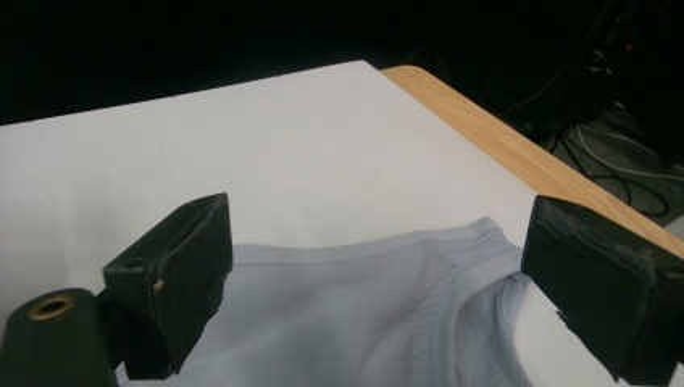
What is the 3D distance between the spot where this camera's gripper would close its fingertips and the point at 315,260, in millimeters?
91

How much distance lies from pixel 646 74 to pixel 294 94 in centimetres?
182.3

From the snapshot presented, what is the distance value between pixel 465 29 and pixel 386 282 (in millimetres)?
1336

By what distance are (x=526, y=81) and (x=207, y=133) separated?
1.262 m

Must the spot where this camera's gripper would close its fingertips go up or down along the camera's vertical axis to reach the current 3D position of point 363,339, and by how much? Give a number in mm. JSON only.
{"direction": "down", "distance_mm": 66}

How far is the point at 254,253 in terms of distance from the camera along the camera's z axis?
0.191 metres

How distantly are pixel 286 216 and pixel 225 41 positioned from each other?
2.092 ft

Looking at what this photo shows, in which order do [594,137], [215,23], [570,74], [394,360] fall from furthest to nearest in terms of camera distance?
[594,137] > [570,74] > [215,23] > [394,360]

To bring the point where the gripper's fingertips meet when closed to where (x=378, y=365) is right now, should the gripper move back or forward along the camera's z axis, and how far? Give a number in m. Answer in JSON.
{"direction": "forward", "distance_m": 0.054}

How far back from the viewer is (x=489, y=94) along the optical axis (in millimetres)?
1351

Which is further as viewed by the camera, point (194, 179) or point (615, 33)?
point (615, 33)

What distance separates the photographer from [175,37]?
0.692m

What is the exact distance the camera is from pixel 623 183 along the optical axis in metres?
1.363

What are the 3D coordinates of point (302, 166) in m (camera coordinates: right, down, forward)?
(-0.035, -0.023, 0.315)

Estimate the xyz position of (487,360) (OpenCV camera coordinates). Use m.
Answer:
(0.081, 0.093, 0.194)

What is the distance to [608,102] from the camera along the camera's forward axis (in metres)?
1.680

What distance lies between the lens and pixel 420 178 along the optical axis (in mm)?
318

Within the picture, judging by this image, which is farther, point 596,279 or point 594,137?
point 594,137

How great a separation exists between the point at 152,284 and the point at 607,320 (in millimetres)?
85

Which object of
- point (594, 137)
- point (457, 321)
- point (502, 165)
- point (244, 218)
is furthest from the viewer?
point (594, 137)

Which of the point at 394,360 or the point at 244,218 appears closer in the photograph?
the point at 394,360

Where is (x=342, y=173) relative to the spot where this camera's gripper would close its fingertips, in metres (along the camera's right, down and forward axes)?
(-0.008, -0.024, 0.200)

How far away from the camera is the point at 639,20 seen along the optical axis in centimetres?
150.8

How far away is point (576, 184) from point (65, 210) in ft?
1.508

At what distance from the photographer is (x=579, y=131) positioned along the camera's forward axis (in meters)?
1.605

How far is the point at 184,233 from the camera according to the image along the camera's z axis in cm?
7.2

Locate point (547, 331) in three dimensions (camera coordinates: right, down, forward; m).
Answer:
(0.132, 0.088, 0.222)
